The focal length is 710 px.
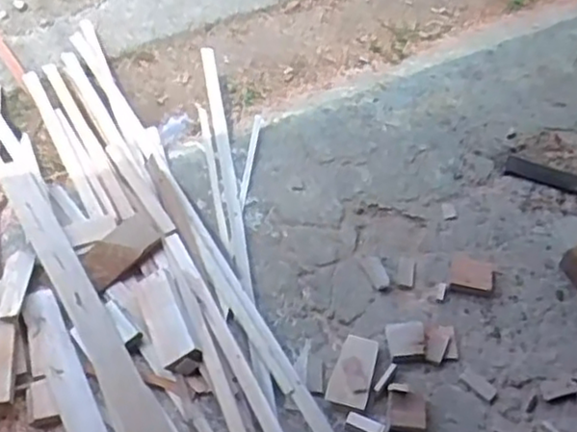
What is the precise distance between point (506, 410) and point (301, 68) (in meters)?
1.101

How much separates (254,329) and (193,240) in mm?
253

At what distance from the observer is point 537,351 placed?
58.14 inches

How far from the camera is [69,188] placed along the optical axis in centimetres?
161.7

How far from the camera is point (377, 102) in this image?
1860mm

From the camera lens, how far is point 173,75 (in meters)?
1.958

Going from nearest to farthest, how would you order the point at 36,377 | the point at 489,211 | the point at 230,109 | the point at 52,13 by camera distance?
the point at 36,377
the point at 489,211
the point at 230,109
the point at 52,13

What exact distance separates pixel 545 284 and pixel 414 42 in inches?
34.46

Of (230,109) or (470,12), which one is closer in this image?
(230,109)

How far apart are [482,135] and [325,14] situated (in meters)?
0.652

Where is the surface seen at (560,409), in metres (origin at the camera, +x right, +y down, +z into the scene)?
(0.537, 0.383, 1.386)

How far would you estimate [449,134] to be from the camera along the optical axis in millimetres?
1796

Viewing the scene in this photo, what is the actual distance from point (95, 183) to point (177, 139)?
0.283 meters

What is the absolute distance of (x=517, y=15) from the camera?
2281 mm

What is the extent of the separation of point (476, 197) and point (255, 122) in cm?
56.5

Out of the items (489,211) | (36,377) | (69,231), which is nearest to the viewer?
(36,377)

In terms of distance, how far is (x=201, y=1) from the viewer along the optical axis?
2.127m

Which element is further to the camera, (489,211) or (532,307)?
(489,211)

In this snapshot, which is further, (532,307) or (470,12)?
(470,12)

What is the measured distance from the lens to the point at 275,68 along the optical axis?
6.631 feet

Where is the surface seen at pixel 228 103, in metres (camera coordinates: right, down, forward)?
(-0.160, -0.301, 1.900)

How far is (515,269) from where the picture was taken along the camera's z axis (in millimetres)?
1585

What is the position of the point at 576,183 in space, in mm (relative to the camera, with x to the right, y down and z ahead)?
(707, -80, 1738)
